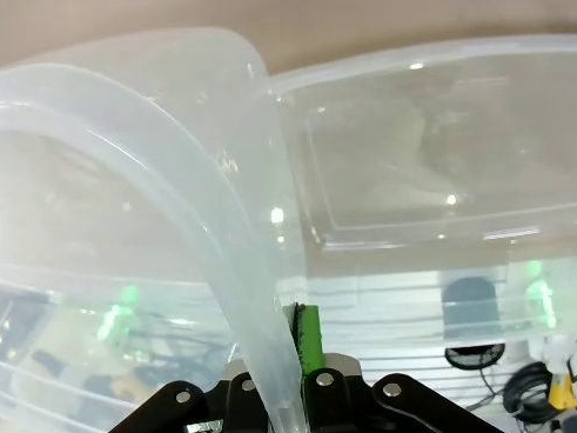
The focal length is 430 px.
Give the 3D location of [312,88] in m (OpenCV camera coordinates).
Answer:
(0.018, -0.097, 0.316)

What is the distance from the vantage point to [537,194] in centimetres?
31.8

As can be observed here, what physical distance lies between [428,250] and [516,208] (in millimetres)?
88

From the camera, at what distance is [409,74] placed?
294 millimetres

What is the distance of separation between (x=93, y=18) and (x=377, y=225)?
12.12 inches

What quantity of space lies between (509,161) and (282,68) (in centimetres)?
19.3

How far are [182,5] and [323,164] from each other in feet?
0.56

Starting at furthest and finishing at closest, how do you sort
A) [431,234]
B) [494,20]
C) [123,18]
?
[431,234] > [123,18] > [494,20]

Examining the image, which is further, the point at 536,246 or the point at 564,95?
the point at 536,246

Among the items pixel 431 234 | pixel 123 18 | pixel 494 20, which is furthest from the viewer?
pixel 431 234

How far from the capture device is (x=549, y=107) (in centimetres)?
27.9

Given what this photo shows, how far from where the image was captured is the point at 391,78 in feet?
0.98

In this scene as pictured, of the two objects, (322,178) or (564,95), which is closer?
(564,95)

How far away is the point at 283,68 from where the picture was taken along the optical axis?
1.024ft

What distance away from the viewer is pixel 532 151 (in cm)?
30.0

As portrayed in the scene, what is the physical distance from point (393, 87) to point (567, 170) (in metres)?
0.16

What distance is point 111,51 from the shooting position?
1.049ft

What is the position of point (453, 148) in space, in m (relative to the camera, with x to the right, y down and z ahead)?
(0.129, -0.054, 0.317)

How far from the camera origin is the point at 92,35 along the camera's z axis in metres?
0.32

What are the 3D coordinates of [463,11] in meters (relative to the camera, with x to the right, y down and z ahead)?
(0.123, -0.145, 0.260)

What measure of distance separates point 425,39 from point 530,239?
19.8 cm

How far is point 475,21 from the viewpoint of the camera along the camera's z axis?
0.26 metres
